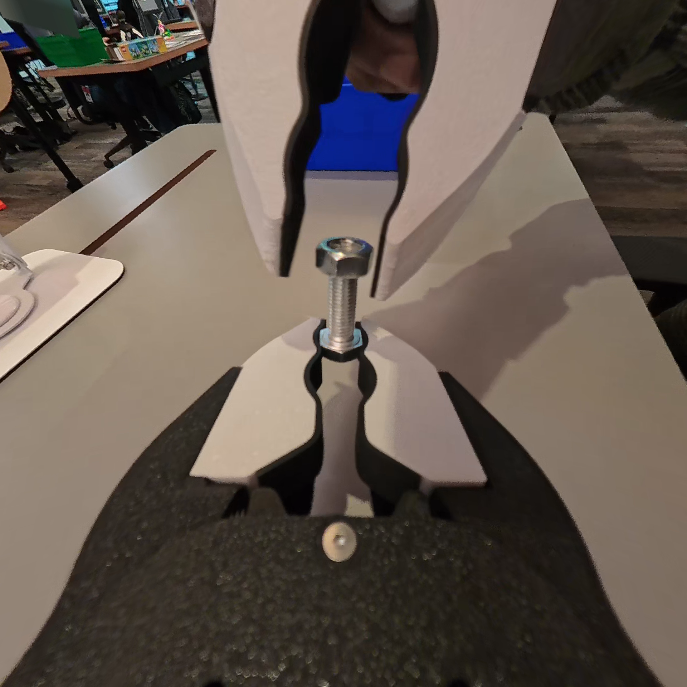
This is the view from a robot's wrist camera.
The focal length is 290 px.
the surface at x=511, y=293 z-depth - 10.0 in
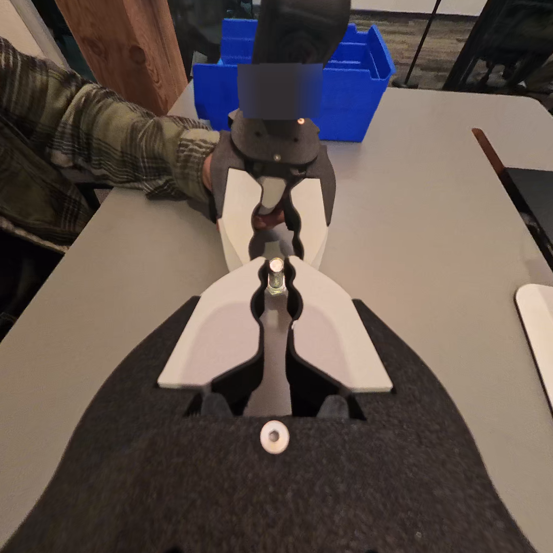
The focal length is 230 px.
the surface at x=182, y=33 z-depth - 63.9 in
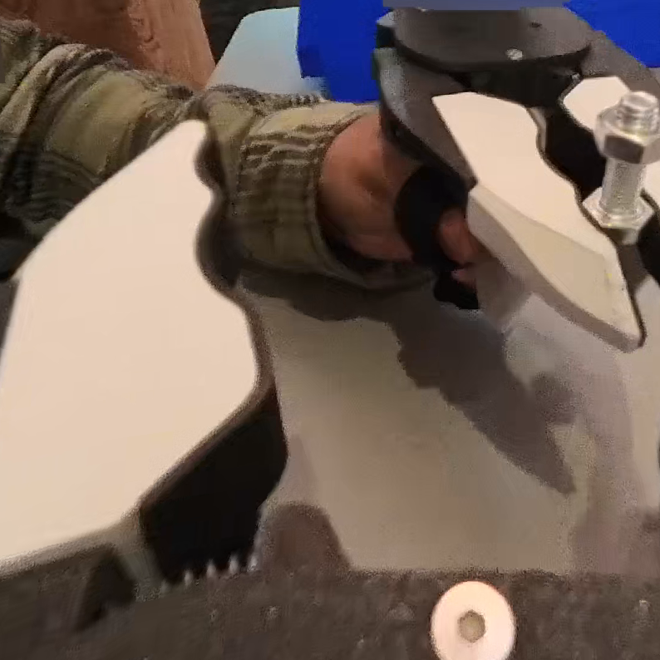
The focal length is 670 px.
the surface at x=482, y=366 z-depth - 11.3 in
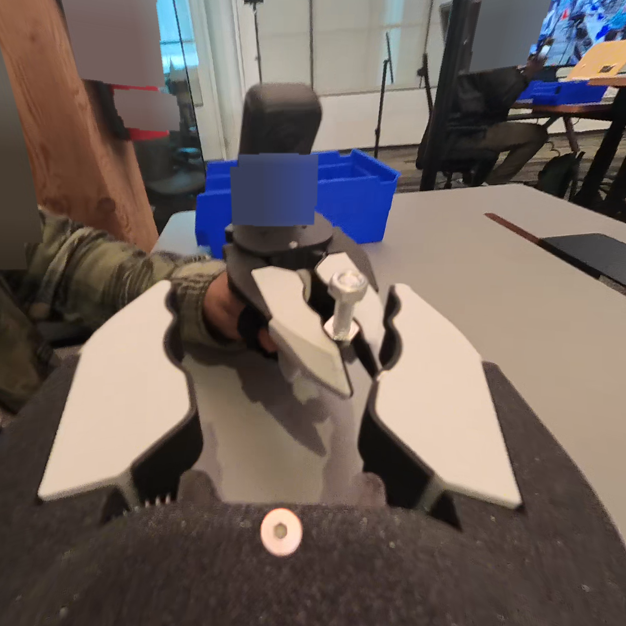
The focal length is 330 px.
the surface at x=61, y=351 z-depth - 16.4 in
